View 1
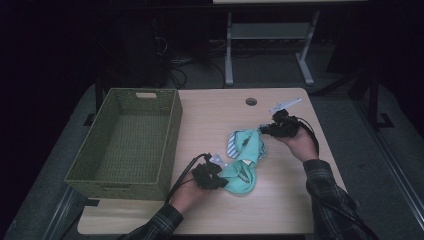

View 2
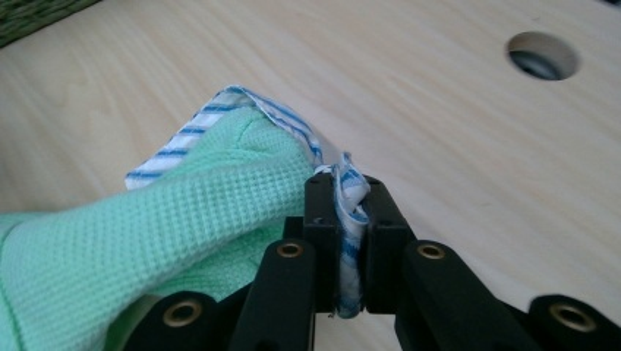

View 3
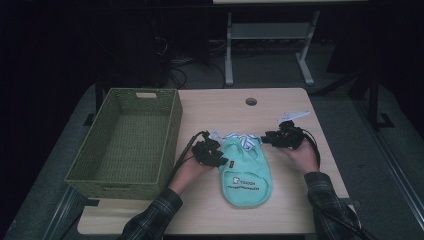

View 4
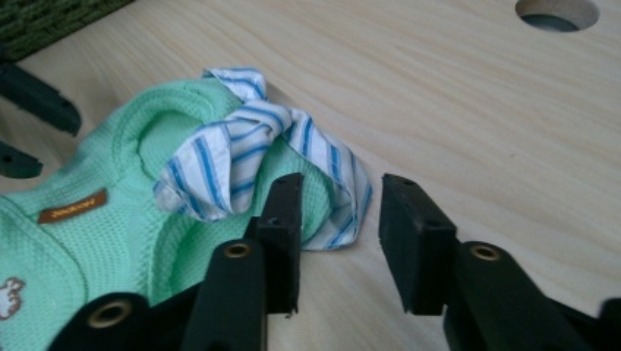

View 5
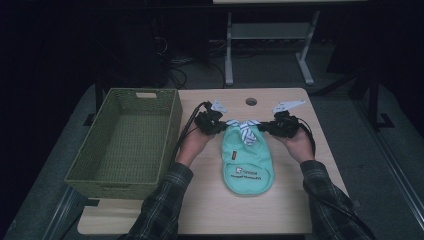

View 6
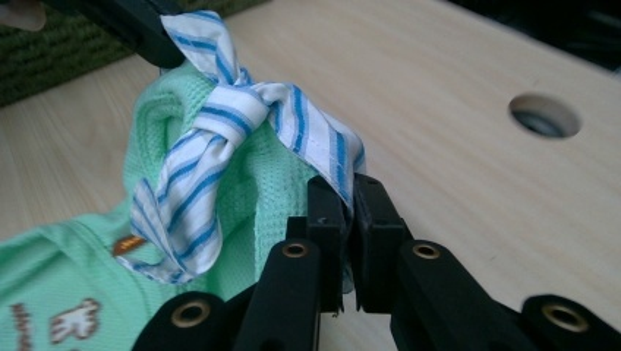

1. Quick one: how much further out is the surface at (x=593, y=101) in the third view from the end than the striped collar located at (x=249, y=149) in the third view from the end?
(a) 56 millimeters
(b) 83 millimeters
(a) 56 millimeters
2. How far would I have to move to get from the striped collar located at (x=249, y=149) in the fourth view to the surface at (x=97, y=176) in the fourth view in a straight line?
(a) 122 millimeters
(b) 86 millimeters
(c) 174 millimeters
(a) 122 millimeters
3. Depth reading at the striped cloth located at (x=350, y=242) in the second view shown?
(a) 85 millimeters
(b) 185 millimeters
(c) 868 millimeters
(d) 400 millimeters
(a) 85 millimeters
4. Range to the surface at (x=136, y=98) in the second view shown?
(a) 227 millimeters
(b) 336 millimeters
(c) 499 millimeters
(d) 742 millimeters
(a) 227 millimeters
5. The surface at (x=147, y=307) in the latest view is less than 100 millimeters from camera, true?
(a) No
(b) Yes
(a) No
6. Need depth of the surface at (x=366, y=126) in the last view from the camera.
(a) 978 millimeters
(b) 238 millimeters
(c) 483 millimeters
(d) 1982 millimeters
(b) 238 millimeters
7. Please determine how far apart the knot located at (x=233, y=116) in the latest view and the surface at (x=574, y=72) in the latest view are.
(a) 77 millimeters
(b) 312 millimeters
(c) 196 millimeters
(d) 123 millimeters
(b) 312 millimeters
